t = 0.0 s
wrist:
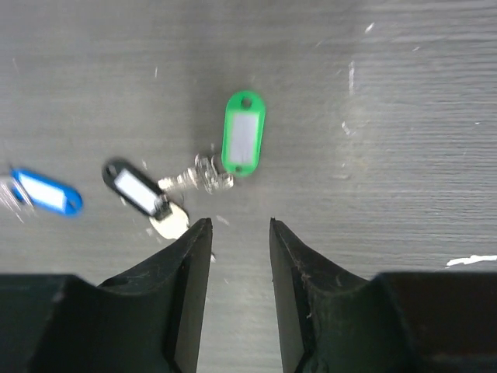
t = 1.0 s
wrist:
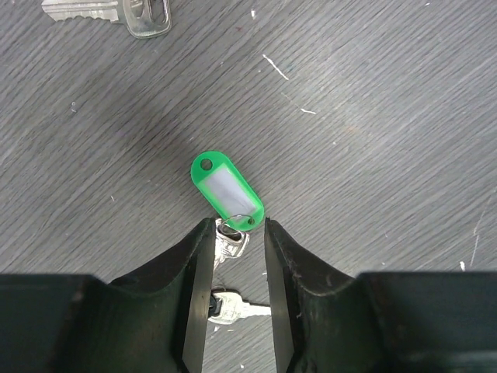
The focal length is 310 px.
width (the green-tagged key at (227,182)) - 2 cm
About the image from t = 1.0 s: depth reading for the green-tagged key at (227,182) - 15 cm
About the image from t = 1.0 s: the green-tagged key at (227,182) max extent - 5 cm
